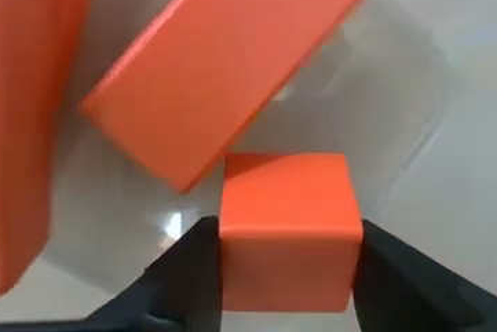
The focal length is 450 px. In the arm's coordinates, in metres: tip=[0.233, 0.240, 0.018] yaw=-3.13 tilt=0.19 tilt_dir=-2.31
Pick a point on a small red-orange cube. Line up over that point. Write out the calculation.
Small red-orange cube: pixel (288, 223)
Where the gripper would land: (300, 242)
Gap right in the image ≈ -0.007 m
Gap up in the image ≈ 0.011 m
Image right, in the arm's axes = (cos(yaw), sin(yaw)) = (cos(-3.13), sin(-3.13)) = (-1.000, -0.012)
Image up, in the arm's axes = (-sin(yaw), cos(yaw)) = (0.012, -1.000)
Move = gap right × image right + gap up × image up = -0.007 × (-1.000, -0.012) + 0.011 × (0.012, -1.000) = (0.007, -0.011) m
New position = tip + move = (0.233, 0.240) + (0.007, -0.011) = (0.240, 0.229) m
Distance to move = √(0.007² + (-0.011)²) = 0.013 m
Lined up before the move (within 0.02 m)? 0.013 < 0.02, so yes
